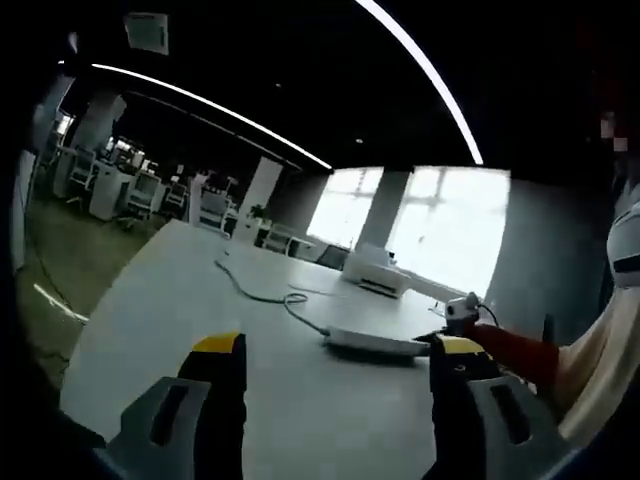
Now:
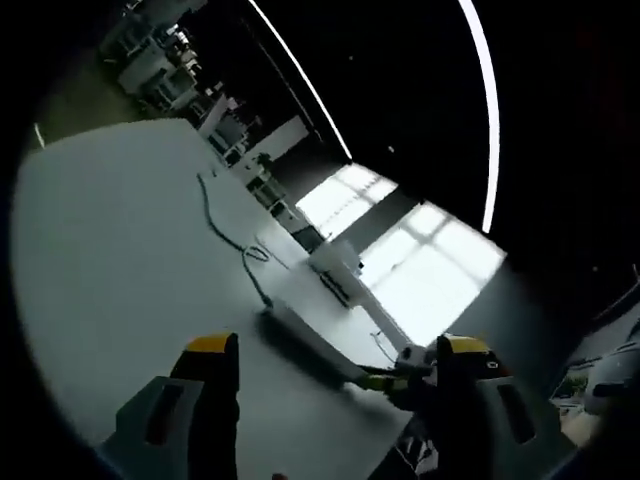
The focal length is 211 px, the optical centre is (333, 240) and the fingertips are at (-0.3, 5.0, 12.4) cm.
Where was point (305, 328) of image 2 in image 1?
[365, 337]
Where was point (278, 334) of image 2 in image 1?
[346, 352]
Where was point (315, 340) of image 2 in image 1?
[377, 342]
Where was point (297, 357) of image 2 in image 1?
[370, 359]
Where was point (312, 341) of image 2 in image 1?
[374, 344]
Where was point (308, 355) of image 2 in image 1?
[377, 355]
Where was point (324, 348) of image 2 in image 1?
[387, 344]
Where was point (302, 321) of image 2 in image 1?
[359, 334]
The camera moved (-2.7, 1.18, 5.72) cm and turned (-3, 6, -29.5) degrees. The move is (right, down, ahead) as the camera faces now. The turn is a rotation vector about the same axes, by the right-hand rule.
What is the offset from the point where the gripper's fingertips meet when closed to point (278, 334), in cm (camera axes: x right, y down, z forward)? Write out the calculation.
Same point in image 1: (346, 352)
Lens distortion: too large to triangulate
Depth ≈ 28.3 cm
Right of the camera ≈ -8.2 cm
Down from the camera ≈ 14.0 cm
From the fingertips = (right, down, depth) - fingertips = (-8.2, 14.0, 28.3) - (-0.3, 5.0, 12.4) = (-7.9, 9.0, 15.9) cm
Would the fingertips close on that exact spot? no
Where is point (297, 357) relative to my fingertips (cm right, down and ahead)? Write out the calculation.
Same point in image 1: (370, 359)
Lens distortion: too large to triangulate
Depth ≈ 27.5 cm
Right of the camera ≈ -5.4 cm
Down from the camera ≈ 17.4 cm
From the fingertips = (right, down, depth) - fingertips = (-5.4, 17.4, 27.5) - (-0.3, 5.0, 12.4) = (-5.1, 12.4, 15.1) cm
Would the fingertips close on that exact spot? no
